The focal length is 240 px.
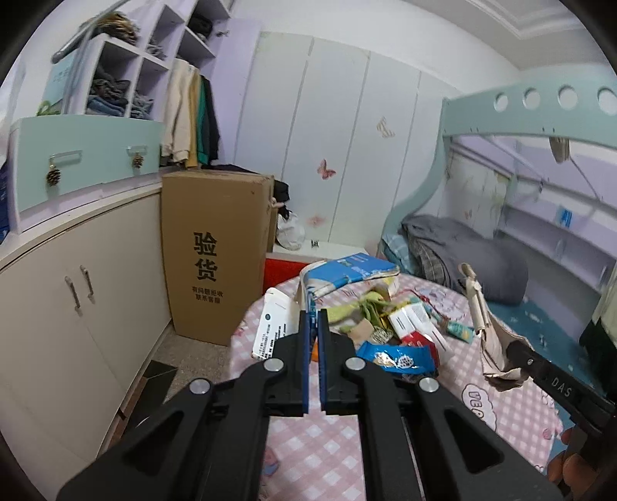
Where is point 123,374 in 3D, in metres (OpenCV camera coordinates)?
(-0.723, 0.452, 0.617)

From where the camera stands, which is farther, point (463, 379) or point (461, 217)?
point (461, 217)

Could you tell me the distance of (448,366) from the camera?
28.1 cm

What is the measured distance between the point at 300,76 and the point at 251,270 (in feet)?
4.17

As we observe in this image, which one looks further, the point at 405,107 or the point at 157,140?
the point at 405,107

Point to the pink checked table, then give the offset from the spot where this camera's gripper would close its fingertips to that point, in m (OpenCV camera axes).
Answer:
(320, 455), offset (0.009, 0.142, 0.027)

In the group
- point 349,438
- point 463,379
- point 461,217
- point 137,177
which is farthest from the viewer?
point 461,217

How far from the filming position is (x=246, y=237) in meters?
0.91

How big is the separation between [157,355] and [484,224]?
8.234 ft

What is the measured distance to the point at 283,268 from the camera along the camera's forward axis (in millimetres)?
1364

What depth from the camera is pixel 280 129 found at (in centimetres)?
136.2

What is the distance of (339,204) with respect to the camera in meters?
1.58

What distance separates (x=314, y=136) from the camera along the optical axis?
1395mm

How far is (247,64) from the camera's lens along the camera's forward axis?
1.11m

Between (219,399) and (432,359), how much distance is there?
0.27 m

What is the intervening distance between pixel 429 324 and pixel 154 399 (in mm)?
1050

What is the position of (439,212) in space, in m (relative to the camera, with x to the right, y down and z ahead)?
(0.993, -0.342, 1.616)

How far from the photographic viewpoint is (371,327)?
0.32m
